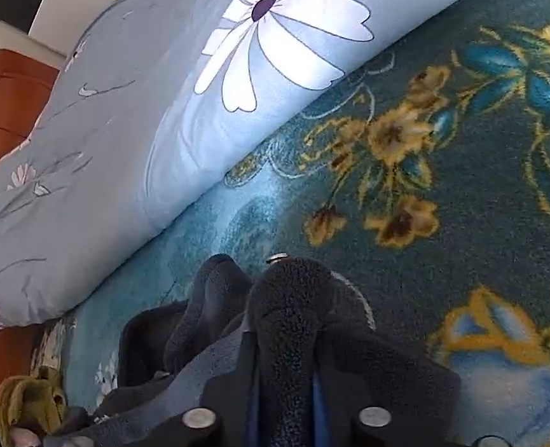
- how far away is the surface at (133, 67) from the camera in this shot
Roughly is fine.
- 92 centimeters.
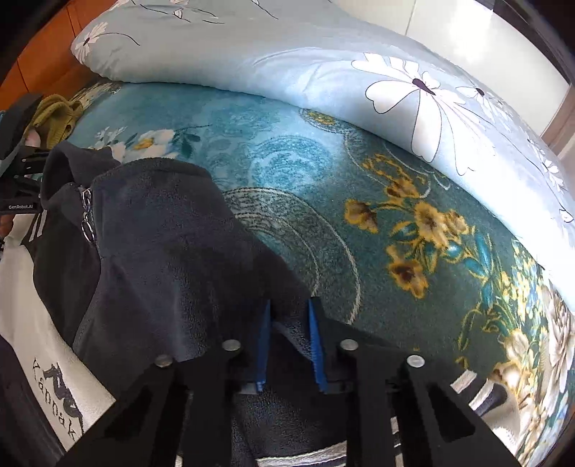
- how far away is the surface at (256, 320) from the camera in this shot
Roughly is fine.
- 9 centimeters.
